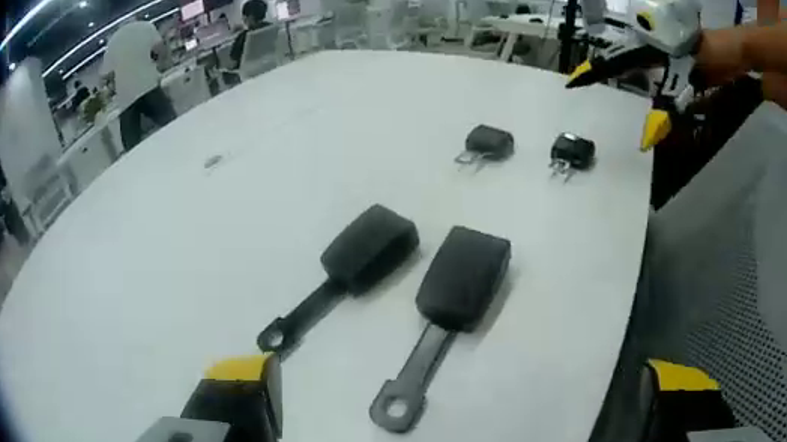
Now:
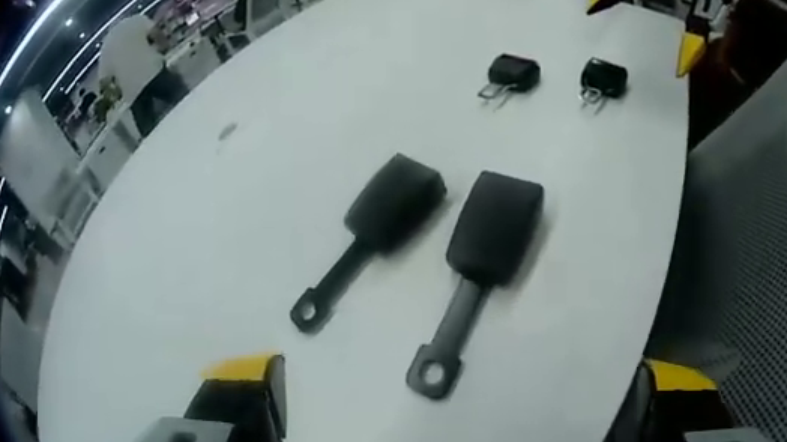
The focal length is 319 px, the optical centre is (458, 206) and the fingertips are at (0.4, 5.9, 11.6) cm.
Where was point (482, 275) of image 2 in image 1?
[449, 321]
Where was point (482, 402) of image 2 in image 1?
[446, 436]
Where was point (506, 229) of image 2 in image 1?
[474, 279]
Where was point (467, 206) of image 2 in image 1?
[438, 257]
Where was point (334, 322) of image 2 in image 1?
[301, 351]
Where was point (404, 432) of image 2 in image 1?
out of view
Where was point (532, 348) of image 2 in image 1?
[493, 388]
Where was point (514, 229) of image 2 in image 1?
[481, 279]
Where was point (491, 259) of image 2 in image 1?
[458, 306]
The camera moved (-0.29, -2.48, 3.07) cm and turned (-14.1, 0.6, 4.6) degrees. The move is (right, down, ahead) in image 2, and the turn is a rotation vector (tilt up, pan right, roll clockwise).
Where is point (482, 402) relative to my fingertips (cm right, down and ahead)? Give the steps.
Same point in image 1: (446, 436)
Lens distortion: too large to triangulate
Estimated depth ≈ 16.2 cm
Right of the camera ≈ 1.4 cm
Down from the camera ≈ 11.5 cm
Offset = (right, down, depth) - fingertips = (1.4, 11.5, 16.2) - (0.4, 5.9, 11.6) = (1.0, 5.6, 4.6) cm
Between the fingers? no
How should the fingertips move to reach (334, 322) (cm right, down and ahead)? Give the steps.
Same point in image 1: (301, 351)
Lens distortion: too large to triangulate
Estimated depth ≈ 20.1 cm
Right of the camera ≈ -8.7 cm
Down from the camera ≈ 8.1 cm
Offset = (right, down, depth) - fingertips = (-8.7, 8.1, 20.1) - (0.4, 5.9, 11.6) = (-9.1, 2.2, 8.5) cm
Between the fingers? no
